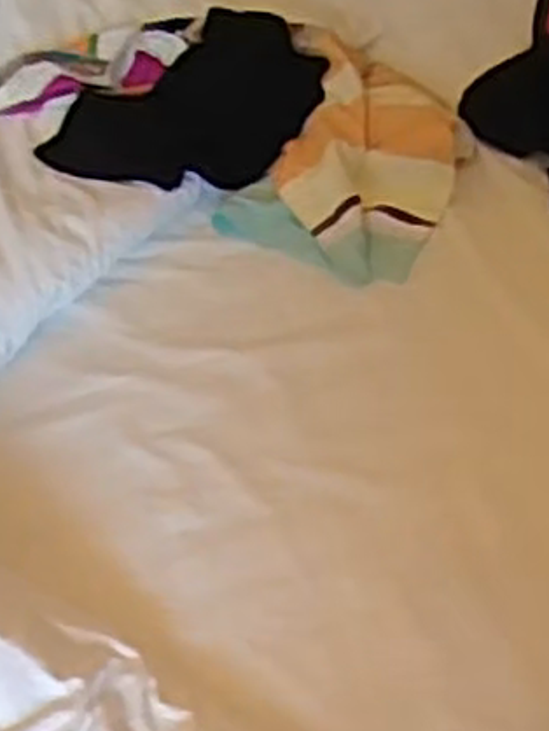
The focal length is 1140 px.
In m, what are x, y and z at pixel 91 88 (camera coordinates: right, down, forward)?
(-0.201, -0.301, 1.340)

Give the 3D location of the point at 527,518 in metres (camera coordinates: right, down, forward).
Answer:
(0.212, 0.128, 0.945)

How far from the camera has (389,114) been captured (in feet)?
4.18

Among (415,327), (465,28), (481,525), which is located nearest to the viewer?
(481,525)

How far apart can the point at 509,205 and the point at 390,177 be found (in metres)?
0.13

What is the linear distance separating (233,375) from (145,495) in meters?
0.16

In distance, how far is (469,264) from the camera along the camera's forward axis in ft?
3.82

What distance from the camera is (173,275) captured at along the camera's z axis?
120.7 centimetres

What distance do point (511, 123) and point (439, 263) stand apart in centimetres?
19.5

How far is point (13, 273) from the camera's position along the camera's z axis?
1.18m

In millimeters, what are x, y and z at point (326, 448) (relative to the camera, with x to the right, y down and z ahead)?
(48, 77, 1049)

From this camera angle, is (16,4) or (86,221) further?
(16,4)

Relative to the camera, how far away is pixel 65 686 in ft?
2.73

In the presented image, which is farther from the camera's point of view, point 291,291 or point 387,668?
point 291,291

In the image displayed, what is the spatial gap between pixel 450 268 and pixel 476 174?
0.13 meters

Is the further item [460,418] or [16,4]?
[16,4]

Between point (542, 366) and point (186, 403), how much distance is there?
337 millimetres

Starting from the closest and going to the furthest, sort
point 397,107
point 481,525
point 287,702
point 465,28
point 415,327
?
point 287,702 < point 481,525 < point 415,327 < point 397,107 < point 465,28

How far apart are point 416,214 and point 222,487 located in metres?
0.37

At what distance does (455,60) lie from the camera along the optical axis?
4.656ft

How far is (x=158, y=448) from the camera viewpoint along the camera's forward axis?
107.2cm

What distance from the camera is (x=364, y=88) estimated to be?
1.31 m

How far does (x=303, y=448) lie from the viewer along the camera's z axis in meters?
1.05
